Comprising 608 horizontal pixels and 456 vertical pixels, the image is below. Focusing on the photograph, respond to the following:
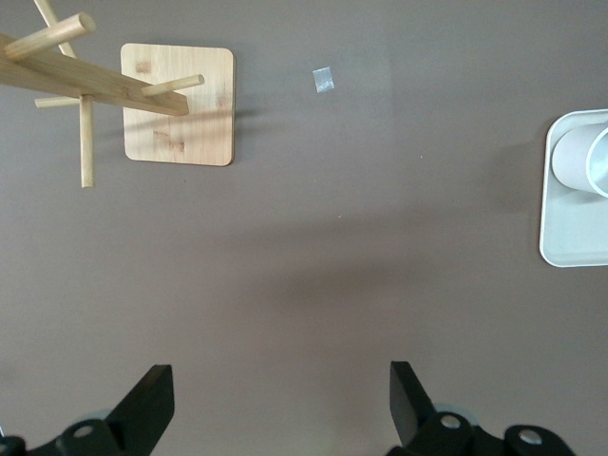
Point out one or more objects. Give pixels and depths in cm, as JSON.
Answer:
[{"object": "tray", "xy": [570, 251], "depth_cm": 53.7}, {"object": "small pale scrap", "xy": [323, 80], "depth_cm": 50.8}, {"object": "cup", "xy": [581, 157], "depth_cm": 44.2}]

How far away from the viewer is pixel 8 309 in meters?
0.621

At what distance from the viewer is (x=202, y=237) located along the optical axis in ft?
1.871

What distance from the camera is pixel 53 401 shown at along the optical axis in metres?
0.656

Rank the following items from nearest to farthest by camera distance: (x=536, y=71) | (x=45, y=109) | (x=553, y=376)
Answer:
(x=536, y=71) < (x=45, y=109) < (x=553, y=376)

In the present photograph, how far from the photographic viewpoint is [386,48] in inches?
19.44

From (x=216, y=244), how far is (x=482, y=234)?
0.401 meters

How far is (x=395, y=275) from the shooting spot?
0.563m

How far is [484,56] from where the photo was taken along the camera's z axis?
1.600 ft

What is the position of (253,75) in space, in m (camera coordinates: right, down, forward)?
(-0.075, -0.219, 0.512)

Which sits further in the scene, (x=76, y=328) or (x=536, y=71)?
(x=76, y=328)

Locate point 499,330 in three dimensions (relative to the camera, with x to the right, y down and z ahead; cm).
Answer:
(30.1, 15.3, 57.2)

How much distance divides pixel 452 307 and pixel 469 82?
0.328 metres

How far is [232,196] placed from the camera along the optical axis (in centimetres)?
55.3

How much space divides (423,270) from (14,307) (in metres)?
0.679

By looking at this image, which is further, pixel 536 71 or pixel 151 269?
pixel 151 269

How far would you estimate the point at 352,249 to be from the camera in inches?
22.00

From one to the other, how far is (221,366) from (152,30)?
52.3 centimetres
